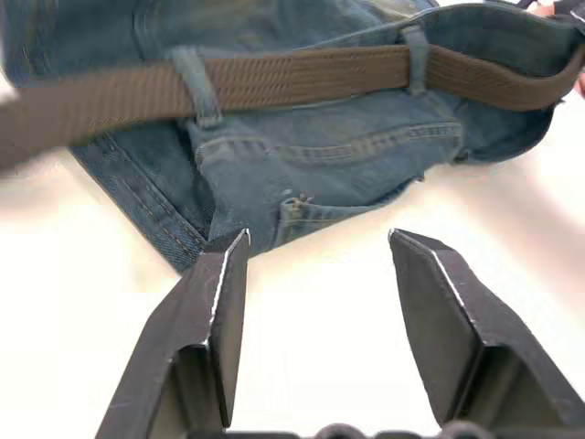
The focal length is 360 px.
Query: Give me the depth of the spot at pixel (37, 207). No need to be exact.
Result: The spot at pixel (37, 207) is at a depth of 0.15 metres.
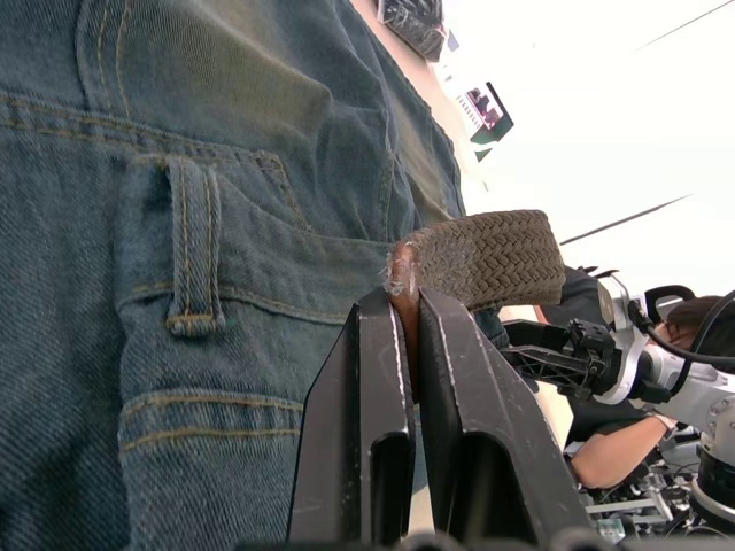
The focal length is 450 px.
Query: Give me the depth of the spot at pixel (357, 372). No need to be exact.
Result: The spot at pixel (357, 372) is at a depth of 0.07 metres.
